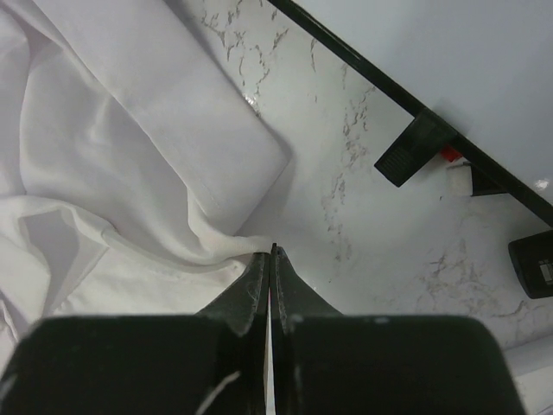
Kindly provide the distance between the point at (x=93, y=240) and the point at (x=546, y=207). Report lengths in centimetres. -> 20.8 cm
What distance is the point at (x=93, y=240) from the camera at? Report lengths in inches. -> 7.4 in
